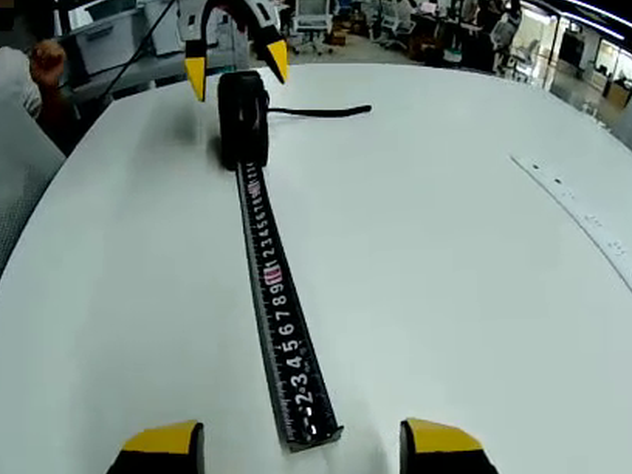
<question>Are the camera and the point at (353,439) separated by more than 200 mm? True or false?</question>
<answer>False.</answer>
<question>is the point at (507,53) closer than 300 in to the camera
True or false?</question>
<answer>True.</answer>
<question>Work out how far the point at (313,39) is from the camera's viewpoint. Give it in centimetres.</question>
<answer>387.6 cm.</answer>
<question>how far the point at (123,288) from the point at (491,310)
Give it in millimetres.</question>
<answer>249 mm.</answer>
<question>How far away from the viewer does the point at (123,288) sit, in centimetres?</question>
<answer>19.7 cm.</answer>
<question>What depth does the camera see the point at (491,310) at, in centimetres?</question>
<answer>18.9 cm.</answer>
